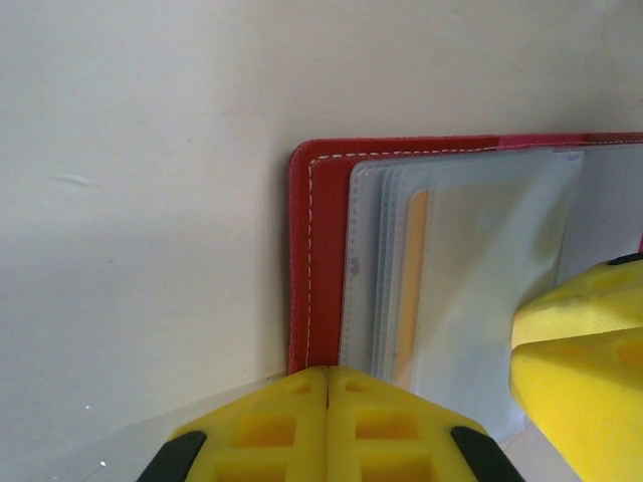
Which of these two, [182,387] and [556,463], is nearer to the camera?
[182,387]

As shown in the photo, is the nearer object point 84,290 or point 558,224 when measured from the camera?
point 84,290

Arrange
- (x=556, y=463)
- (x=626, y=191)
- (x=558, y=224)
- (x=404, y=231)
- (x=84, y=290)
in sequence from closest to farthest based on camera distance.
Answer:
(x=84, y=290) < (x=404, y=231) < (x=558, y=224) < (x=626, y=191) < (x=556, y=463)

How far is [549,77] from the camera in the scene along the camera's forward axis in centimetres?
11.1

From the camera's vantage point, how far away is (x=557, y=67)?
0.111 metres

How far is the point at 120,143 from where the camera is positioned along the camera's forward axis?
6.1 cm

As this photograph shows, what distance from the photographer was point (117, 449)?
75mm

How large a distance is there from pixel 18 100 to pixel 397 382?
0.309ft

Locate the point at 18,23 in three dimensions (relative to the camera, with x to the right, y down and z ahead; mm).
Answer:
(-40, -29, 52)

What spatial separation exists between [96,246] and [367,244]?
0.050 metres

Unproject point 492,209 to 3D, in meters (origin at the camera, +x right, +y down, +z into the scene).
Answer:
(0.044, -0.008, 0.102)

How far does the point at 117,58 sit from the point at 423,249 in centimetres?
7.0

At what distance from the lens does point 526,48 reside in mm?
103

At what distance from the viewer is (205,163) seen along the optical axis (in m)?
0.069

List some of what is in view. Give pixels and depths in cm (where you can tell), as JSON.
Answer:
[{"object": "orange card", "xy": [415, 291], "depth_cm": 9.5}, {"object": "clear pockets", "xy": [472, 261]}]

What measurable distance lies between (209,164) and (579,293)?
0.107 meters

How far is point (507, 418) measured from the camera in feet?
0.453

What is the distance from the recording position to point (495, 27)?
9.5cm
